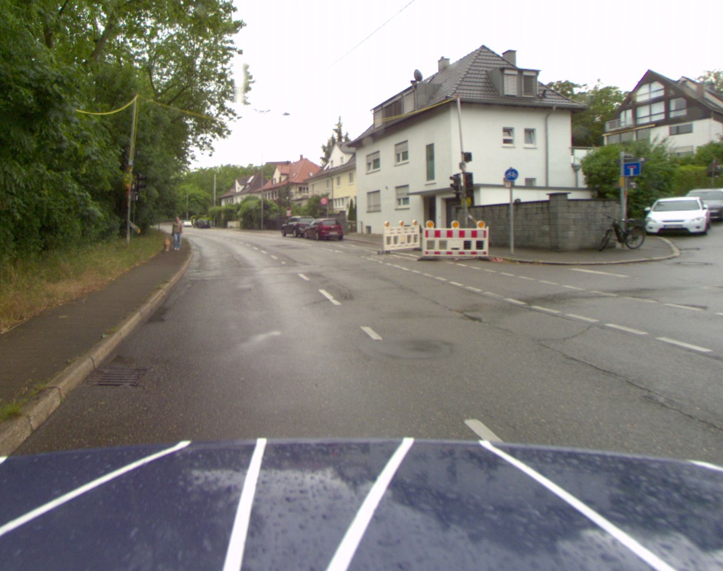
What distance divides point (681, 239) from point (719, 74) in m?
94.3

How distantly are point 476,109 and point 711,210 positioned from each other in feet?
37.8

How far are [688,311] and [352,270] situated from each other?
7519 mm

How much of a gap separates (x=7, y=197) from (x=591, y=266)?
14173 mm

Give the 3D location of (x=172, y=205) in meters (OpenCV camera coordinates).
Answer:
(-11.98, -4.93, 25.41)

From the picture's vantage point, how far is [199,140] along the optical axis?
89.8ft

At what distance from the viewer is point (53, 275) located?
819cm

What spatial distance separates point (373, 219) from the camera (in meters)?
34.1

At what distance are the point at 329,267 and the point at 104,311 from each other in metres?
8.14

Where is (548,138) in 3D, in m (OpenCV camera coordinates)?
(10.40, -8.61, 27.19)

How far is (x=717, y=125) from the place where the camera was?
56448 mm

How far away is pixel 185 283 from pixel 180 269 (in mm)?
1856

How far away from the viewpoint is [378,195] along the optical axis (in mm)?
33141

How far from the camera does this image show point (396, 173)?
99.3 ft

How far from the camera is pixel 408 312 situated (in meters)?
8.04

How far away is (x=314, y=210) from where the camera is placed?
5505 centimetres

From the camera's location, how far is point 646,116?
59088 millimetres

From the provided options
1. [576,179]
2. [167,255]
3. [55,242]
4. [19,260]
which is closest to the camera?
[19,260]

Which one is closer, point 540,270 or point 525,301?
point 525,301

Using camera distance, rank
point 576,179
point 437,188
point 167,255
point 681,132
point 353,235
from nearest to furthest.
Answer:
point 167,255 < point 437,188 < point 576,179 < point 353,235 < point 681,132

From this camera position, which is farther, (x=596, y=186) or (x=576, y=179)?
(x=576, y=179)

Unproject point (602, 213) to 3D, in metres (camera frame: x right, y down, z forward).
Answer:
(7.64, -2.50, 16.33)

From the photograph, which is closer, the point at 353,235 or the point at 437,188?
the point at 437,188
